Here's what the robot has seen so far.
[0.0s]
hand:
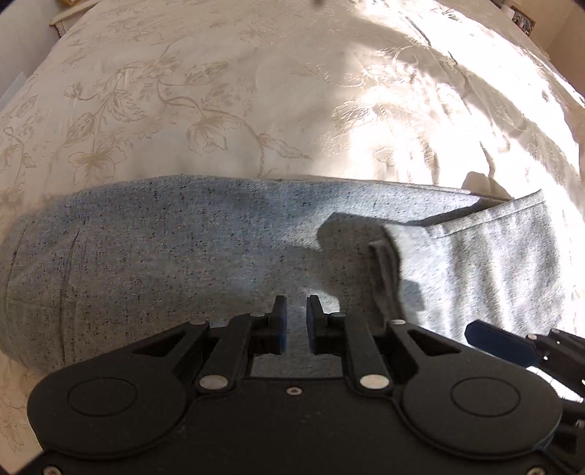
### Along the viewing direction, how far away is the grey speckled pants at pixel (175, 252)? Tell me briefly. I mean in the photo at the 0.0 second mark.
Looks like 18cm.

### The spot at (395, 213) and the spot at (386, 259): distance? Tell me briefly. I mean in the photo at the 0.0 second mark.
Around 5cm.

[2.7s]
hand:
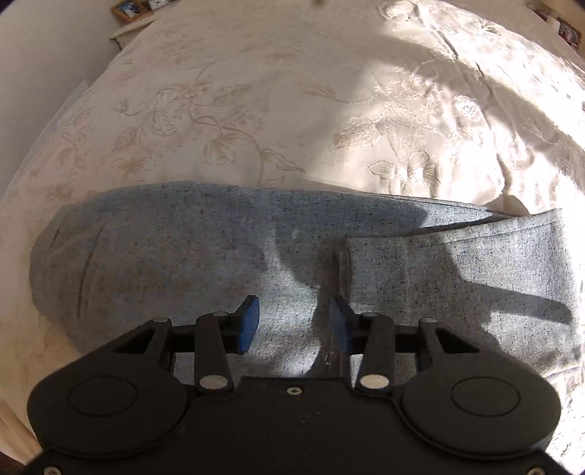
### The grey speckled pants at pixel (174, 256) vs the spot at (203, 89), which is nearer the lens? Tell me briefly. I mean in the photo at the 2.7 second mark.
The grey speckled pants at pixel (174, 256).

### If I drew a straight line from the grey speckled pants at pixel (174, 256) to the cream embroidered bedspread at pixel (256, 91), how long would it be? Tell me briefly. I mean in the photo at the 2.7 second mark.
About 25cm.

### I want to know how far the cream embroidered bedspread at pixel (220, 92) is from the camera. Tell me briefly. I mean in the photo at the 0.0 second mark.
Maybe 27cm.

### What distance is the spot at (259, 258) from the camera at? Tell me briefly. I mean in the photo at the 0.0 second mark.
Around 20cm.

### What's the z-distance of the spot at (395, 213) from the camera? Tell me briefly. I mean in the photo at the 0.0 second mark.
23cm, roughly.

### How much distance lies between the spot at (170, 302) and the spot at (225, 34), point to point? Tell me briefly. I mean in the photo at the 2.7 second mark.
I get 57cm.

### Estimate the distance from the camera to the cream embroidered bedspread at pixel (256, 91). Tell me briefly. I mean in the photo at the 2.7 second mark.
34cm from the camera.

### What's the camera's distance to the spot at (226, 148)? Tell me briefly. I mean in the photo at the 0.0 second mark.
That's 24cm.

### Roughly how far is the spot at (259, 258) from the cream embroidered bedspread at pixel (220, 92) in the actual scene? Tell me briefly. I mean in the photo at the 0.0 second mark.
Somewhere around 20cm.

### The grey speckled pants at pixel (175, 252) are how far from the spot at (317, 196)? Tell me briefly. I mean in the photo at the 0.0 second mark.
Close to 12cm.

